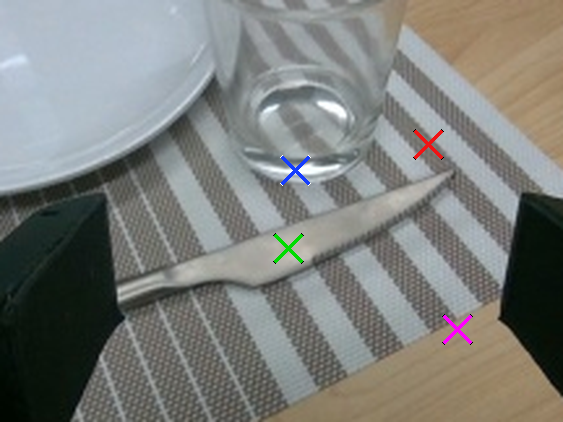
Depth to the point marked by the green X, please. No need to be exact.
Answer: About 217 mm.
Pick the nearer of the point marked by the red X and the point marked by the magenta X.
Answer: The point marked by the magenta X.
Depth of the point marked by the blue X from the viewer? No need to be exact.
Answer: About 234 mm.
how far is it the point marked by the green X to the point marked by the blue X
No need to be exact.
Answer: About 36 mm.
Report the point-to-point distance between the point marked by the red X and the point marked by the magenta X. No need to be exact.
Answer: About 90 mm.
